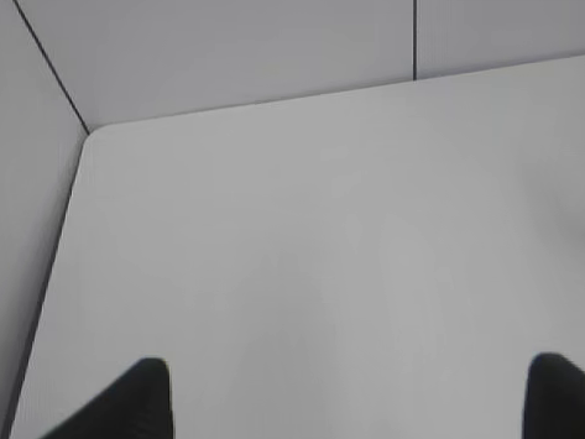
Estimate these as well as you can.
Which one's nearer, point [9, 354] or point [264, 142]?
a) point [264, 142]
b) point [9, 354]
b
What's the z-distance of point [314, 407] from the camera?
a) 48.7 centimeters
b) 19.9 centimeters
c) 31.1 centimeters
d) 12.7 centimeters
a
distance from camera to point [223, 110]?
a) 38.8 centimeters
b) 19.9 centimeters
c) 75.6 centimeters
c
